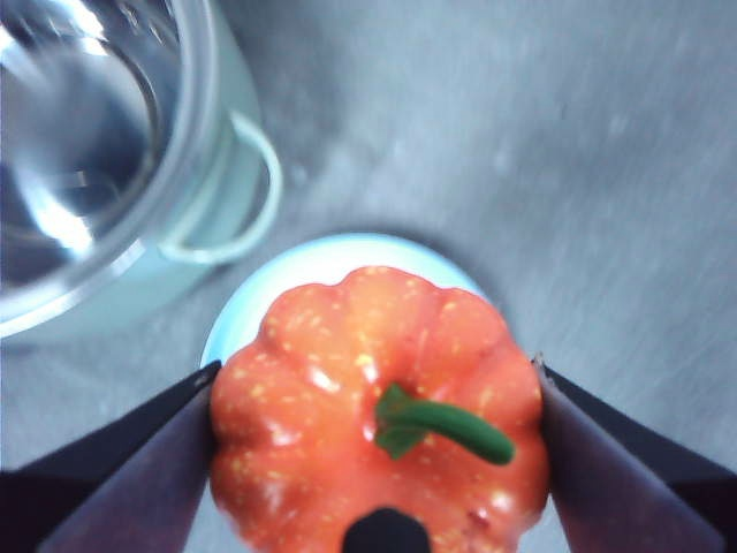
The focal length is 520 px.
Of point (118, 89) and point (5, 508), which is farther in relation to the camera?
point (118, 89)

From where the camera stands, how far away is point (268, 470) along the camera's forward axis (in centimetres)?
10.3

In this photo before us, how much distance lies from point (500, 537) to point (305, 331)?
5.7 cm

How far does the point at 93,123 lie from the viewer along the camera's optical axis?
1.088 feet

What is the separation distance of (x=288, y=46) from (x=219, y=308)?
18.9 centimetres

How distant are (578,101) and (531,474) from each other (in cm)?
34.6

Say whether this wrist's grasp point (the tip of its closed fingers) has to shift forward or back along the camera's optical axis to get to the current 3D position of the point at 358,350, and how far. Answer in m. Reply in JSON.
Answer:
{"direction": "back", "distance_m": 0.023}

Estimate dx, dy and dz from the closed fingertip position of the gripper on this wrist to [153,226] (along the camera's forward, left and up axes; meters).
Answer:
(0.085, 0.094, 0.046)

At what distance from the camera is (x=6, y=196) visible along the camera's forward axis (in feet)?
1.069

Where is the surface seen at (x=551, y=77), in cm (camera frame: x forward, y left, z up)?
(38.5, -12.8, 14.6)

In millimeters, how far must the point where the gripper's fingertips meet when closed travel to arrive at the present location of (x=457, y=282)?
221

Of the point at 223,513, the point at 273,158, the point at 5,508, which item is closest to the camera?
the point at 5,508

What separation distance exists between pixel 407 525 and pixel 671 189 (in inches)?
15.24

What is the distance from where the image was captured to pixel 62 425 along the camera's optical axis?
33.9 centimetres

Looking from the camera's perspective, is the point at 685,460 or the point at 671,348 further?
the point at 671,348

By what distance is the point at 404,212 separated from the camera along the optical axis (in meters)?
0.369

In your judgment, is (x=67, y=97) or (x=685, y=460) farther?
(x=67, y=97)

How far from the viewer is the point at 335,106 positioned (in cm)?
36.8

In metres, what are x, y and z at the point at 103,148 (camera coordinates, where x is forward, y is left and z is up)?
(0.334, 0.176, 0.081)

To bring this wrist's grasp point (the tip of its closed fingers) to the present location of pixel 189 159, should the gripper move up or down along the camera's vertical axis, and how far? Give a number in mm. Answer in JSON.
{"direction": "up", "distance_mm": 75}

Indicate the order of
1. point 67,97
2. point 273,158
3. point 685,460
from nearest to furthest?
1. point 685,460
2. point 273,158
3. point 67,97

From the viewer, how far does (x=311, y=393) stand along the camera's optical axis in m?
0.109

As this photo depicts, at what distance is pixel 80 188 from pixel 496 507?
1.082 ft

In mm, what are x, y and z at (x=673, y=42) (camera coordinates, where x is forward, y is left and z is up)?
(397, -225, 178)

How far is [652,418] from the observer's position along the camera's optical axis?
38.1 centimetres

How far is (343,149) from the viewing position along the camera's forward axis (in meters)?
0.366

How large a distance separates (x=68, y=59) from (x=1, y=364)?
0.199 metres
